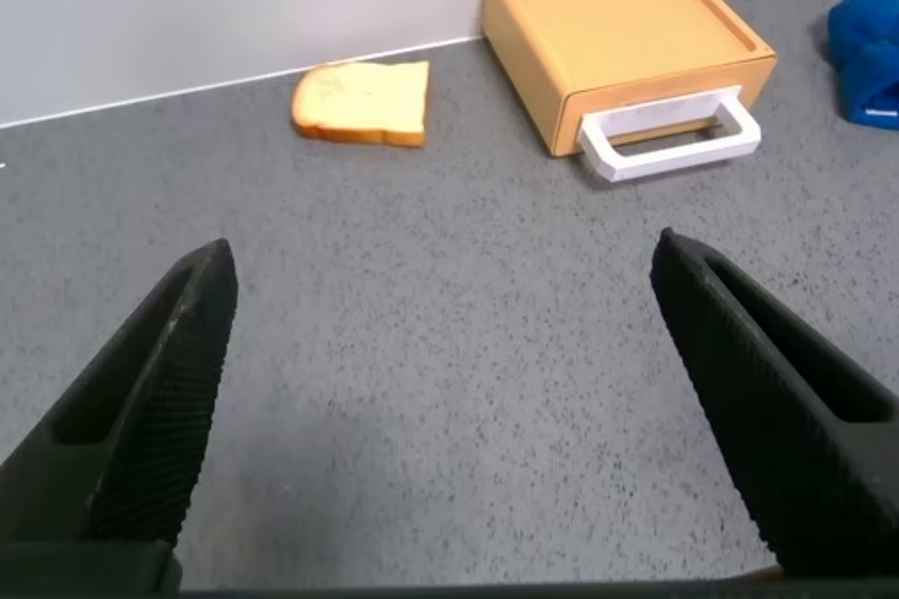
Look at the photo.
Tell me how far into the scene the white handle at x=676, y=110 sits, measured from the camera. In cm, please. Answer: It's roughly 50.5 centimeters from the lens.
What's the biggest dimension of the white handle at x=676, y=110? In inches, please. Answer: I'd say 5.9 inches.
